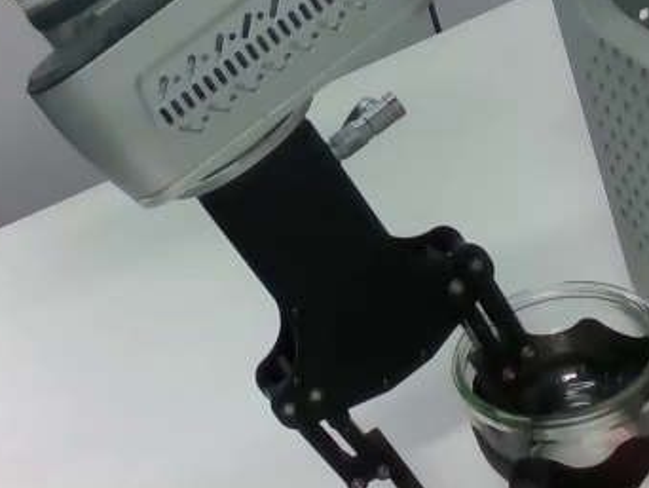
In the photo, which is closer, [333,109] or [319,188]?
[319,188]

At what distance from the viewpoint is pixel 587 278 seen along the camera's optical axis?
0.516 meters

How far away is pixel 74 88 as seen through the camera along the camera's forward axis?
0.280 meters

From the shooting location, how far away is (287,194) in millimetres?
331

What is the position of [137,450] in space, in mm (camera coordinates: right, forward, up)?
(-85, 523, -93)

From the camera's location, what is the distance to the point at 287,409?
1.212 feet

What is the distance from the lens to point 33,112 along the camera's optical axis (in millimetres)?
847

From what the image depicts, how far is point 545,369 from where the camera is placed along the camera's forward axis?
1.471 feet

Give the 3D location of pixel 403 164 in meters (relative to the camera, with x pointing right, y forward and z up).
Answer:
(0.045, 0.652, 0.045)

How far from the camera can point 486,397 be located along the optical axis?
1.432 feet

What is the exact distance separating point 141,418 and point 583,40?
274 millimetres

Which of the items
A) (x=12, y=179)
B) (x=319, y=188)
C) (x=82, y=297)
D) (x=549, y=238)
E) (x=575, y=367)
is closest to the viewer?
(x=319, y=188)

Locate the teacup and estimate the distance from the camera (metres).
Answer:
[570, 390], 0.446 metres

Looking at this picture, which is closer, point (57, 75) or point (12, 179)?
point (57, 75)

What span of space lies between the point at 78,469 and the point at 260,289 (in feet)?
0.432

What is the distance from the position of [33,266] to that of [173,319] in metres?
0.144

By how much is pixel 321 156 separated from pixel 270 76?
4.5 centimetres

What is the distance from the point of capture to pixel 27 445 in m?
0.554
